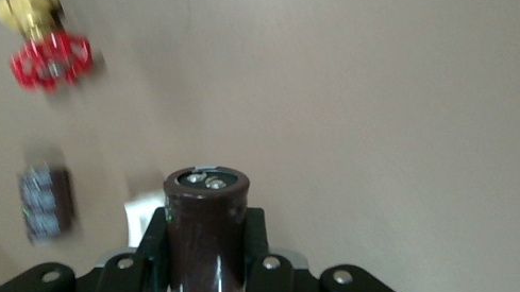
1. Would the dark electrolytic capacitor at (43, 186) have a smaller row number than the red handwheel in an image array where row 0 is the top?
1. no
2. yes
1. no
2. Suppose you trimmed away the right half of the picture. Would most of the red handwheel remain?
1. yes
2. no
1. yes
